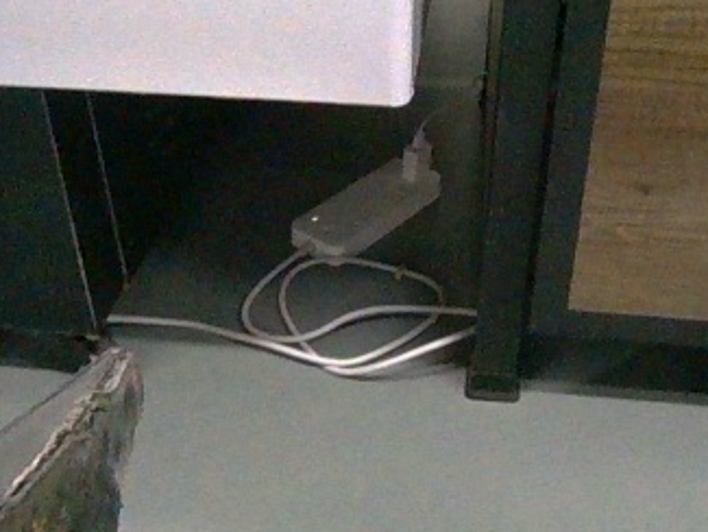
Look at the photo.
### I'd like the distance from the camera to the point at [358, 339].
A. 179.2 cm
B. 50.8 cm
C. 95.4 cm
C

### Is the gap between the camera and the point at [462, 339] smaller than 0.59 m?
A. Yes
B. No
B

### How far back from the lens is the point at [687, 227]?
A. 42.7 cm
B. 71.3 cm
B

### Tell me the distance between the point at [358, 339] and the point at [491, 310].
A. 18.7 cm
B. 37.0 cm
A

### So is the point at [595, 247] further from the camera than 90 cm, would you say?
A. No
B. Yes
A

